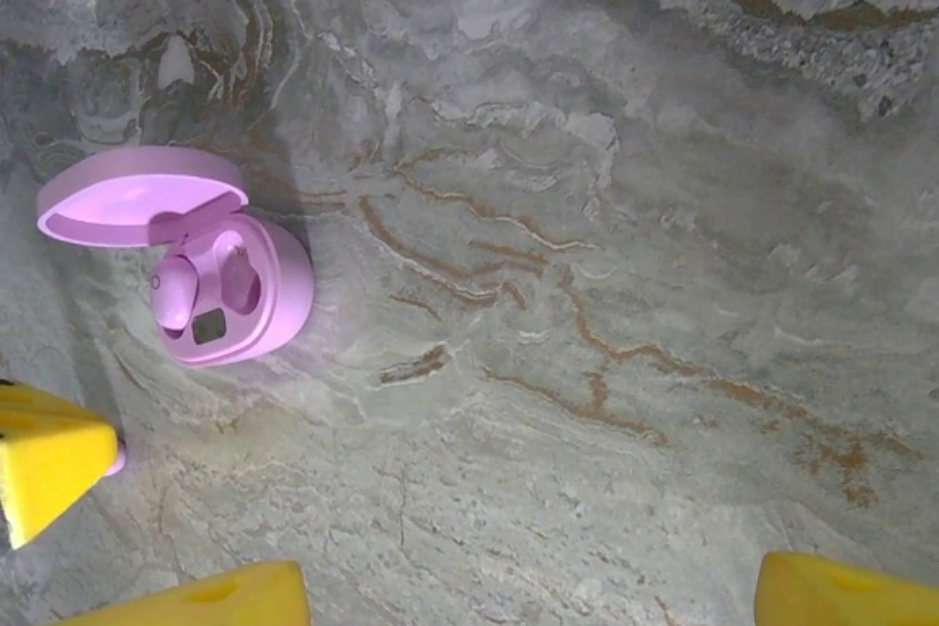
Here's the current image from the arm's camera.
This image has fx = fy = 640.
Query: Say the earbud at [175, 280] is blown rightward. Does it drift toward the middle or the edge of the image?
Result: the middle
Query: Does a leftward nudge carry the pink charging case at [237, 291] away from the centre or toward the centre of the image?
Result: away from the centre
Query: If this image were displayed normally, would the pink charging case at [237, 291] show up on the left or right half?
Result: left
